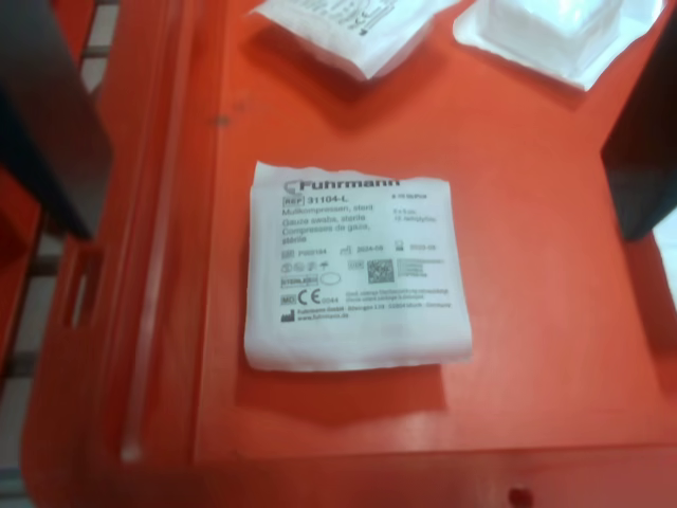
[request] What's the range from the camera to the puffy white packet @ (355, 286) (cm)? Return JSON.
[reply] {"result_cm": 20.6}
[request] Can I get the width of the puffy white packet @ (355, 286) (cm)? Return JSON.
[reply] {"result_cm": 6.9}
